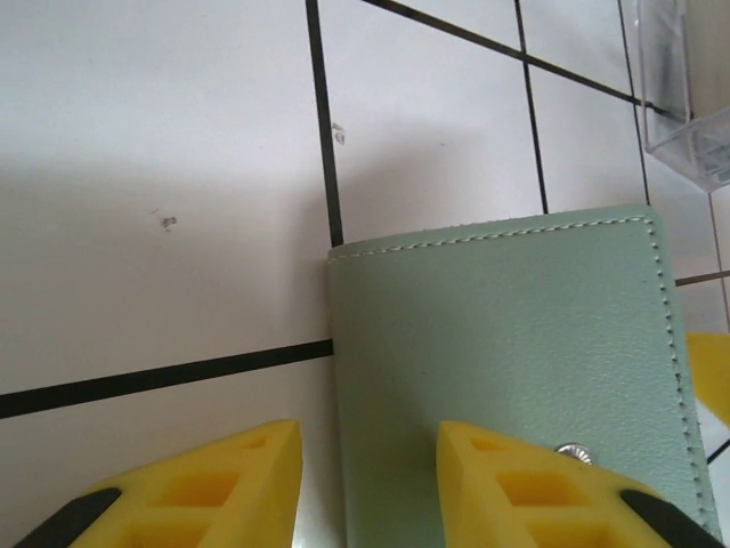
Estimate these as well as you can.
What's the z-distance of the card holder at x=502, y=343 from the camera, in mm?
97 millimeters
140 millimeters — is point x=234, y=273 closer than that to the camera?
Yes
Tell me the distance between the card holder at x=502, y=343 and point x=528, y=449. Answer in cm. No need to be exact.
3 centimeters
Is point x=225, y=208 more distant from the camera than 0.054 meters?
Yes
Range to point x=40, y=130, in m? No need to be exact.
0.08 meters
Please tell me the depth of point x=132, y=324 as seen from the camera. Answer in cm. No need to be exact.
9 centimeters
